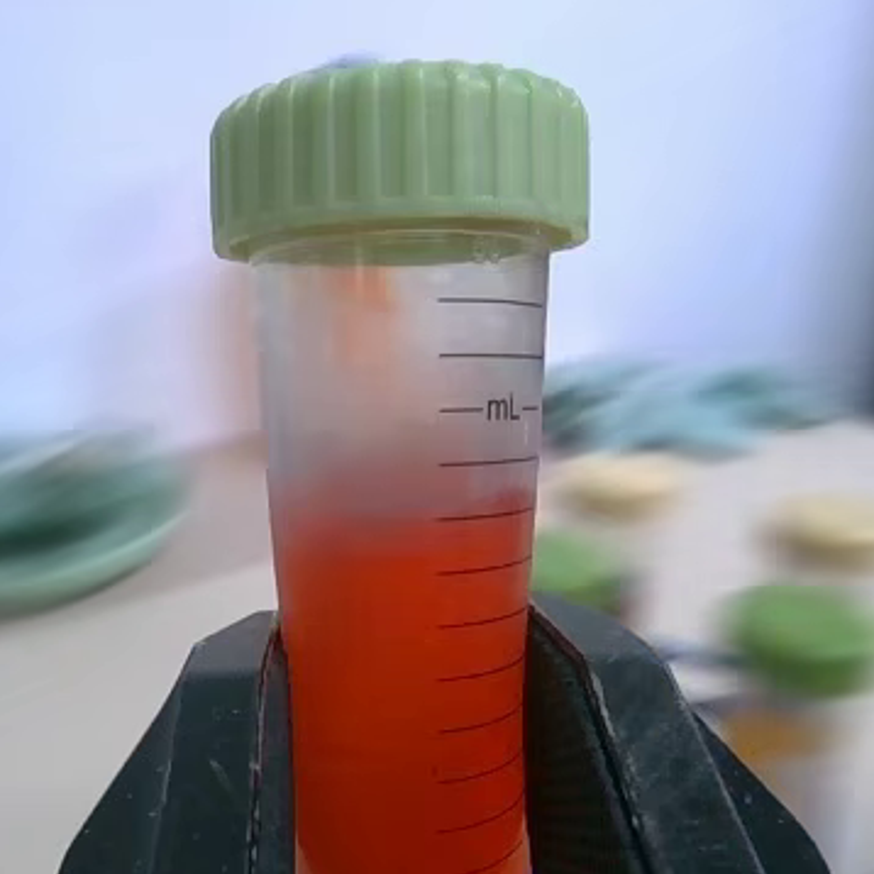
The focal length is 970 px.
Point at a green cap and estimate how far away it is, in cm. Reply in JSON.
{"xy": [382, 145], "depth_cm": 7.1}
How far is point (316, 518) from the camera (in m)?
0.08
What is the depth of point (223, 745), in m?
0.07
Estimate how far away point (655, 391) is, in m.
0.71
